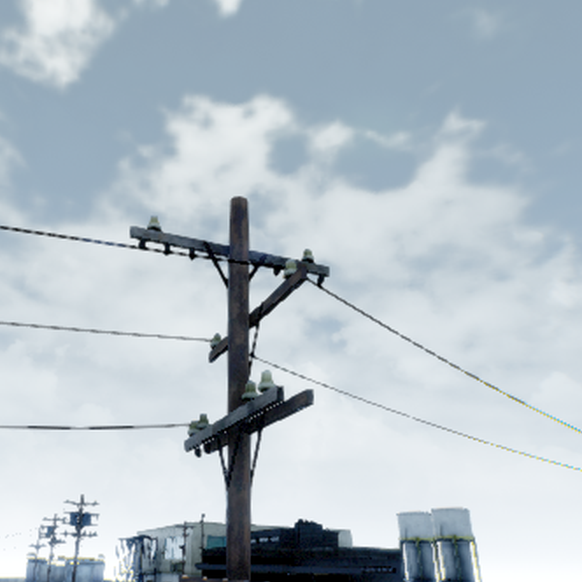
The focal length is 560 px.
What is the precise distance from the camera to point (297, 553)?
136ft

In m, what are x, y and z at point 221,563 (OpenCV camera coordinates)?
(-5.82, 22.02, 43.65)

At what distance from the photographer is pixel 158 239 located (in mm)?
5797

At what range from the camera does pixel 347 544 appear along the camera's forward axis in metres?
65.3

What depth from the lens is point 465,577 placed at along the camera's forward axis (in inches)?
2515

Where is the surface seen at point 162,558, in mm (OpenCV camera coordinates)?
(-16001, 32747, 65062)

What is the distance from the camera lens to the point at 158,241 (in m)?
5.80

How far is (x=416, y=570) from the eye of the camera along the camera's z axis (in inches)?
2724

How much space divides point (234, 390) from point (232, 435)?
1.43ft

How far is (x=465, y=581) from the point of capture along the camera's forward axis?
63.7 m

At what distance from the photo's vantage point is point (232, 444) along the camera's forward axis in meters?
5.08

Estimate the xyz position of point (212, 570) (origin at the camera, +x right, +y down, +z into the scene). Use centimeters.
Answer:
(-674, 2335, 4499)

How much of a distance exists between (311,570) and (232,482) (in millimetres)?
32080

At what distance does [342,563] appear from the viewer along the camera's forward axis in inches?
1436
